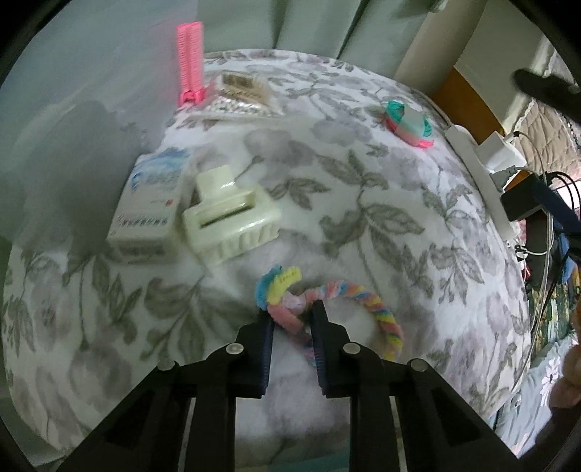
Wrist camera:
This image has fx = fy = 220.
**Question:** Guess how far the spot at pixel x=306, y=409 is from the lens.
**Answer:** 10.5 cm

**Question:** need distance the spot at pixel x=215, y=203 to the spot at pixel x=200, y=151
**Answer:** 7.9 cm

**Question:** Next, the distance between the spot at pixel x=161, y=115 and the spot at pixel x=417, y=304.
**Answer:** 26.8 cm

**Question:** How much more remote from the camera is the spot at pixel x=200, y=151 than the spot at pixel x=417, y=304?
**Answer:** 2.7 cm

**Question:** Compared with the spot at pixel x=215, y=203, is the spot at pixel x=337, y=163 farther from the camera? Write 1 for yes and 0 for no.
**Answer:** 1

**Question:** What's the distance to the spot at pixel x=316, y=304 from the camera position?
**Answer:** 11.7 cm

